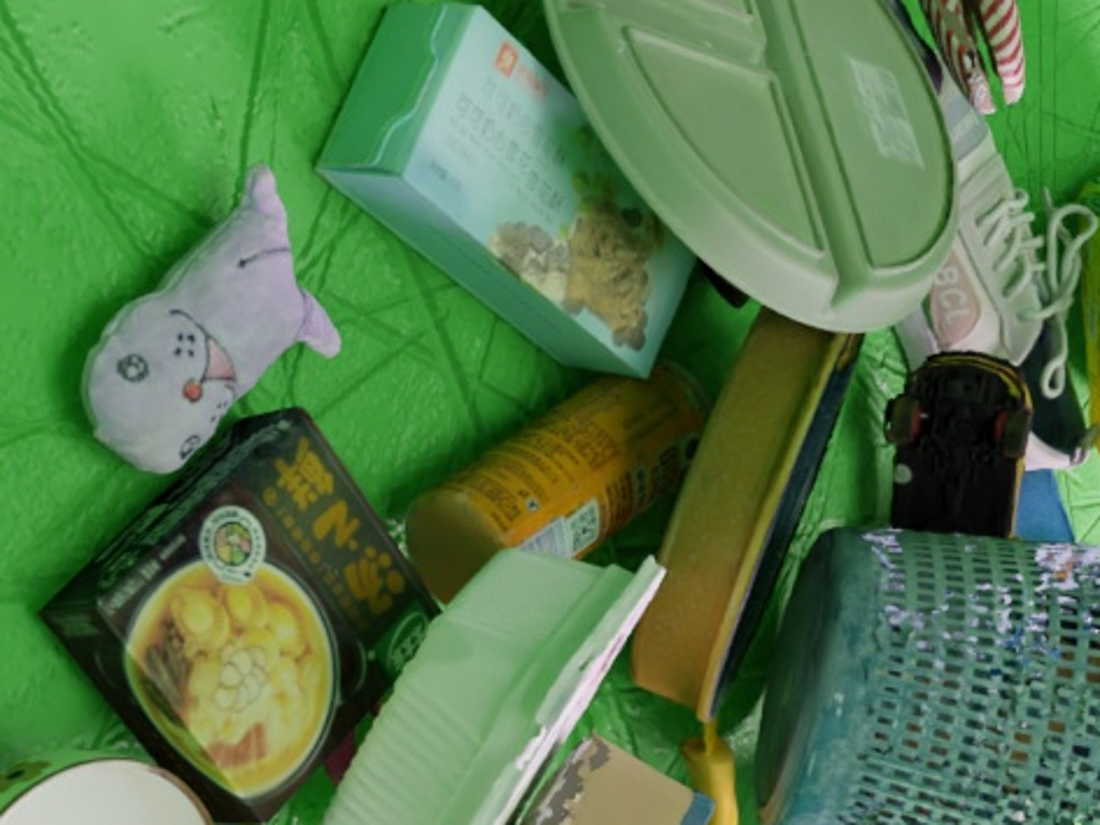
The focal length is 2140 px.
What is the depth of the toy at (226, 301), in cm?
75.0
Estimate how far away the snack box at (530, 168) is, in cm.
84.8
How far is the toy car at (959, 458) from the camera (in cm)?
108.9
